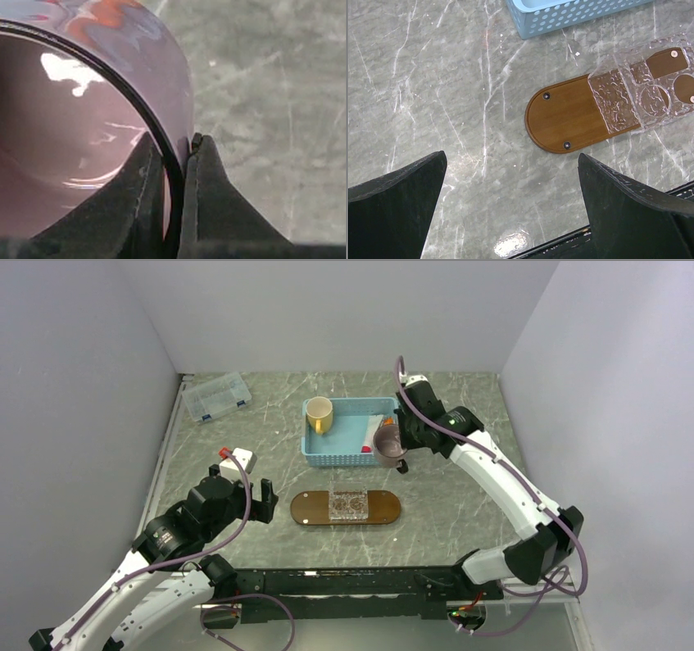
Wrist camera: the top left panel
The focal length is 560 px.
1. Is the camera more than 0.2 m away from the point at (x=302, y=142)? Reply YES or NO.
YES
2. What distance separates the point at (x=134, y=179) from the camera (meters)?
0.108 m
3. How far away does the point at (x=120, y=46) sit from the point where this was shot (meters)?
0.136 m
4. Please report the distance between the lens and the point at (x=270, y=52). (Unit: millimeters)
366 mm
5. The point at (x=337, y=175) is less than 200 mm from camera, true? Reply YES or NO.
NO
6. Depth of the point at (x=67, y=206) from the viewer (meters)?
0.190 m
